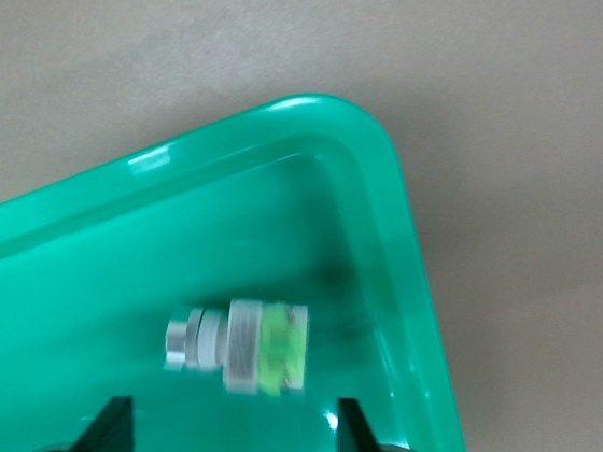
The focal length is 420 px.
Q1. Needed: the hand-frame displacement taking the fingertips to the green-face button near [242, 345]. Answer in centimeters. A rough figure will do. Just the number. Use signs: + is right and up and forward.
A1. (+0, +2, +2)

